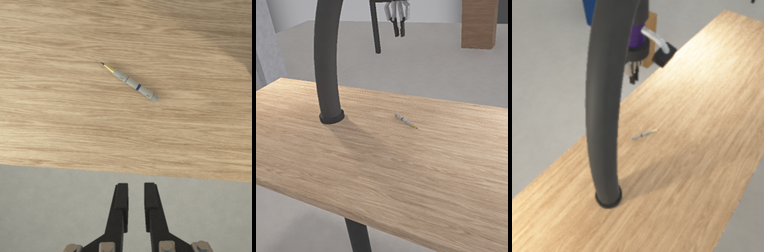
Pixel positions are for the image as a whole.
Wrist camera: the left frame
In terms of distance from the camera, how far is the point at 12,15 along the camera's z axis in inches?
14.55

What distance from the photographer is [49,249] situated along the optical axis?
1.712 metres

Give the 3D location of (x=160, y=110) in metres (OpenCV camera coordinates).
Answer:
(0.066, -0.031, 0.407)

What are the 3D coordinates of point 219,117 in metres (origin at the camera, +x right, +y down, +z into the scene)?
(0.181, -0.017, 0.405)

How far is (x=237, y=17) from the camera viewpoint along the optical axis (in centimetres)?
34.9

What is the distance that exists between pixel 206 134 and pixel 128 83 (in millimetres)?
184

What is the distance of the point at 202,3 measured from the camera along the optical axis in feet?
1.134

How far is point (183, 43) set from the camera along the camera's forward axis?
36.7cm

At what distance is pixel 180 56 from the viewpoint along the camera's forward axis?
1.226 feet

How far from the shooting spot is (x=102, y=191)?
1515mm

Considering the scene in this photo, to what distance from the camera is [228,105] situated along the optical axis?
1.301 feet

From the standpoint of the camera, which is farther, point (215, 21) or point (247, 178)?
point (247, 178)

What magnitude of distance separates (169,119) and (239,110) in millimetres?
134

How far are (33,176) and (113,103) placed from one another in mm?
1314

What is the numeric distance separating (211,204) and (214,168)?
1.242 metres

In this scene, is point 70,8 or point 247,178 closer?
point 70,8

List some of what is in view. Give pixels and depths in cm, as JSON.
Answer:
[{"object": "marker", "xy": [132, 83], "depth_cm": 38.2}]
